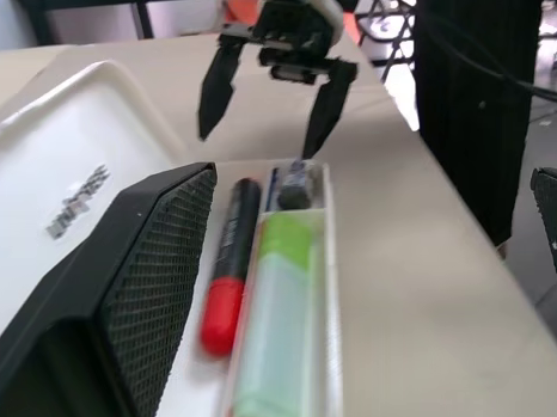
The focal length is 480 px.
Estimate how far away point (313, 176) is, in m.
0.31
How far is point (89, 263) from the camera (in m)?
0.06
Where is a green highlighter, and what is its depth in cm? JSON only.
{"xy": [267, 410], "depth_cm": 16.7}
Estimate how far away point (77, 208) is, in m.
0.21
